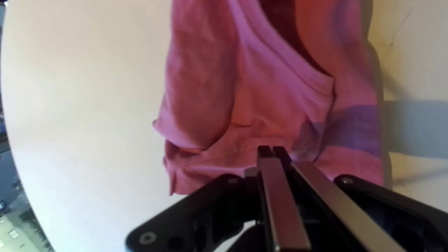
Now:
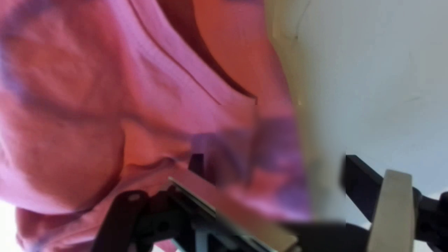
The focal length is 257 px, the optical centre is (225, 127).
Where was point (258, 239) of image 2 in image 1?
on the gripper
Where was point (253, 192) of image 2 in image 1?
[332, 166]
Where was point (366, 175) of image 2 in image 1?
on the gripper
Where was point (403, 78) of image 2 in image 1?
out of view
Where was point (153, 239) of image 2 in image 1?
on the gripper
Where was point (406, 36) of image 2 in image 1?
out of view
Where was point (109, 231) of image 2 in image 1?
on the gripper
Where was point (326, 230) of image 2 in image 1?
on the gripper
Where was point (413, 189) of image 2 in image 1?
on the gripper
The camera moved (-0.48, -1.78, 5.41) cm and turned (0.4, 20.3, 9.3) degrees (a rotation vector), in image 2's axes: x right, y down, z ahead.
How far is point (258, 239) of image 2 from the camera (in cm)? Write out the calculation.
Same point in image 1: it moves with the camera, so can't triangulate
Depth by eye ~ 7.4 cm
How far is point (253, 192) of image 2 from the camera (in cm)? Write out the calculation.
Same point in image 1: (332, 166)
Lens distortion: small
With the camera's turn undone = (332, 166) rotated by (-0.4, -20.3, -9.3) degrees = (240, 155)
Disparity in y = 155 - 192 = -37 px
Pixels from centre = 155 - 127 = 28 px
Depth = (focal length * move down - pixels from centre * move ahead) / disparity = (257 * (-1.78) - 28 * 5.41) / (-37) = (-457.46 - 151.48) / (-37) = -608.94 / (-37) = 16.5 cm
